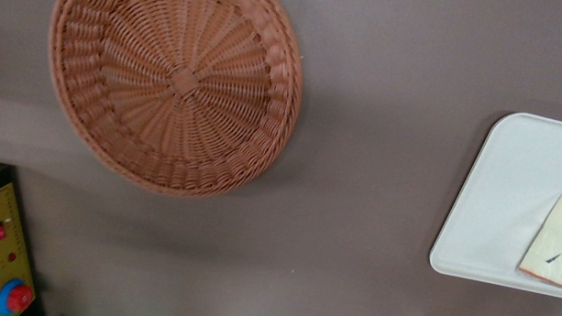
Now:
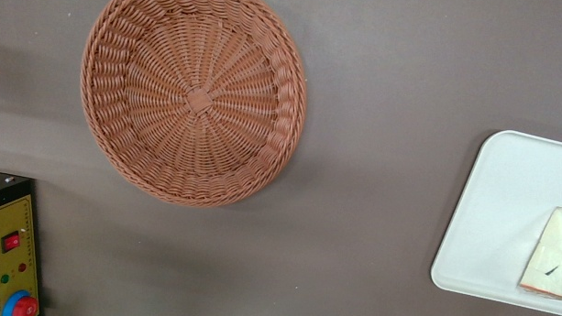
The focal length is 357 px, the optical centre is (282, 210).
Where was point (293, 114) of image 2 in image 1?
[288, 98]
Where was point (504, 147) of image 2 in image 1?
[515, 130]
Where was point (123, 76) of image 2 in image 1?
[98, 54]
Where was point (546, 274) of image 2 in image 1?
[547, 261]
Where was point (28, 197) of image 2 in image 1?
[10, 185]
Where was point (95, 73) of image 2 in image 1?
[66, 54]
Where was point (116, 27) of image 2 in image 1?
[85, 0]
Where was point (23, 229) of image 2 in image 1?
[8, 219]
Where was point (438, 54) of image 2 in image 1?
[450, 27]
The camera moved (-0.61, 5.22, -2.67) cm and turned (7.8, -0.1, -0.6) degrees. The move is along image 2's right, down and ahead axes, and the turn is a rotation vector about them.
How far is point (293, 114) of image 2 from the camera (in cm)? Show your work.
Match in image 1: (288, 98)
Lens distortion: small
Corrected for the turn = (288, 98) rotated by (-7.8, 0.1, 0.6) degrees = (289, 150)
Disparity in y = 150 - 114 = 36 px
Pixels from centre = 150 - 210 = -60 px
Depth = (focal length * move down - pixels from centre * move ahead) / disparity = (357 * 5.22 - (-60) * (-2.67)) / 36 = (1863.54 - 160.2) / 36 = 1703.34 / 36 = 47.3 cm
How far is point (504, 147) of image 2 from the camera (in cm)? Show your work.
Match in image 1: (515, 130)
Lens distortion: small
Corrected for the turn = (515, 130) rotated by (-7.8, 0.1, 0.6) degrees = (512, 182)
Disparity in y = 182 - 147 = 35 px
Pixels from centre = 182 - 210 = -28 px
Depth = (focal length * move down - pixels from centre * move ahead) / disparity = (357 * 5.22 - (-28) * (-2.67)) / 35 = (1863.54 - 74.76) / 35 = 1788.78 / 35 = 51.1 cm
